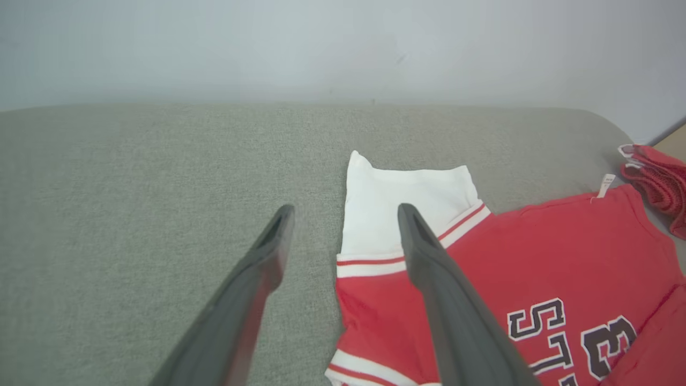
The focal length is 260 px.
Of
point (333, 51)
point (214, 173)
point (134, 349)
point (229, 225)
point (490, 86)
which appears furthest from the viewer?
point (490, 86)

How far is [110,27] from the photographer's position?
319 millimetres

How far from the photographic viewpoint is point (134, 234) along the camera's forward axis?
20.3cm

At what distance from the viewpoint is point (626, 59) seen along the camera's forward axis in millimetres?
542

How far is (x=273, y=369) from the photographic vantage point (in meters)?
0.171

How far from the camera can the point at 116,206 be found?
21.4 cm

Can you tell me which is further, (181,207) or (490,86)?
(490,86)

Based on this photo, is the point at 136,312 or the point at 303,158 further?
the point at 303,158

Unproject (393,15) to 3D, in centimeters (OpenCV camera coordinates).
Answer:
(7.4, -29.2, 38.8)

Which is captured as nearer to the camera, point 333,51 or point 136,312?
point 136,312

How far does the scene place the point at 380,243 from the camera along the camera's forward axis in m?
0.227

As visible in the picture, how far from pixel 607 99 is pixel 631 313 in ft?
2.268

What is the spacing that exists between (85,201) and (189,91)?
274mm

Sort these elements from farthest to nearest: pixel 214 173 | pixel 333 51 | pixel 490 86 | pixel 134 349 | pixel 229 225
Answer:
pixel 490 86 → pixel 333 51 → pixel 214 173 → pixel 229 225 → pixel 134 349

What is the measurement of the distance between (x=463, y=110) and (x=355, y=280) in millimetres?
322

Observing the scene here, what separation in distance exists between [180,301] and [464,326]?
0.636 ft

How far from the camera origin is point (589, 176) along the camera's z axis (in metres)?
0.339

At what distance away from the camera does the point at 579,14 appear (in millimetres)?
438

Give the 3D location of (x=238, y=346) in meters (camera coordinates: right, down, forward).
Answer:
(-0.025, 0.034, 0.061)

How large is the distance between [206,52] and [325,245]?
0.358 meters

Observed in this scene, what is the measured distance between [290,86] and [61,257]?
0.382 metres

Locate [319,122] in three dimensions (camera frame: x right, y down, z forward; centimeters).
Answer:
(-3.0, -9.9, 30.9)

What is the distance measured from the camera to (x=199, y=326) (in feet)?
0.196
